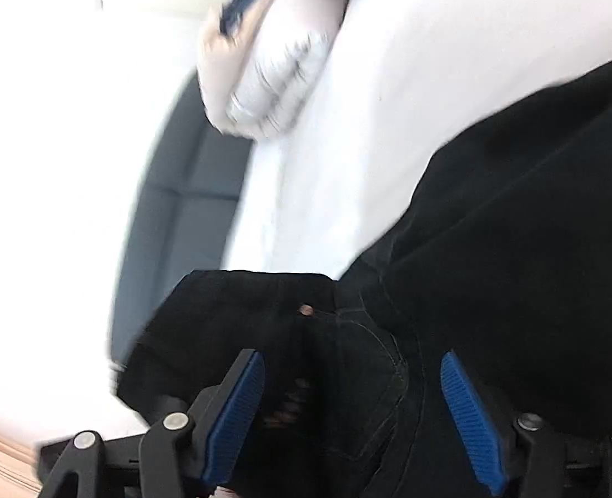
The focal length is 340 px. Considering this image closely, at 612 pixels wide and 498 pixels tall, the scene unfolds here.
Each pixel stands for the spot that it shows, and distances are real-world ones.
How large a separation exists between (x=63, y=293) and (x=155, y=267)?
0.644m

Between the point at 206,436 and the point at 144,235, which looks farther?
the point at 144,235

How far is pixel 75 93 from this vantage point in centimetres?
183.8

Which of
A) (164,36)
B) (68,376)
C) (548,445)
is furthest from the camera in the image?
(164,36)

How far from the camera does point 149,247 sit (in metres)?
1.657

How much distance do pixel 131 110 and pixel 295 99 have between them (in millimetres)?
1531

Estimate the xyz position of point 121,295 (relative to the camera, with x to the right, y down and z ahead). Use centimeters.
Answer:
(-94.8, 22.2, 157.9)

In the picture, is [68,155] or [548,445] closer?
[548,445]

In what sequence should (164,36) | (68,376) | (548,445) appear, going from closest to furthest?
1. (548,445)
2. (68,376)
3. (164,36)

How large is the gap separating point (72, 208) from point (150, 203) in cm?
56.9

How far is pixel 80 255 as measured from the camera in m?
1.670

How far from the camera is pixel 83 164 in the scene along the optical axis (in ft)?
5.815

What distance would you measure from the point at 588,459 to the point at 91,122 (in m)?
2.485

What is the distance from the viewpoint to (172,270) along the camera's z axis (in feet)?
5.435

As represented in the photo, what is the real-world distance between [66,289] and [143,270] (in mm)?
552

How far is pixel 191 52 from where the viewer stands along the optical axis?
2135 mm

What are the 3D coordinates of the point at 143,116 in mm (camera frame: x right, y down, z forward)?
(-1068, -848, 1938)

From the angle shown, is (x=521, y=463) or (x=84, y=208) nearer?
(x=521, y=463)

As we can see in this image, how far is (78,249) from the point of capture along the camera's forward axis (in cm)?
167.2

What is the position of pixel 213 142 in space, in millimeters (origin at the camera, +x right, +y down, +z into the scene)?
(-524, -592, 1821)

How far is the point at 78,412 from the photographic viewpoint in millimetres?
1481

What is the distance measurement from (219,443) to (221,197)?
1.775m

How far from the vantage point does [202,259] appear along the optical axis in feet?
5.543
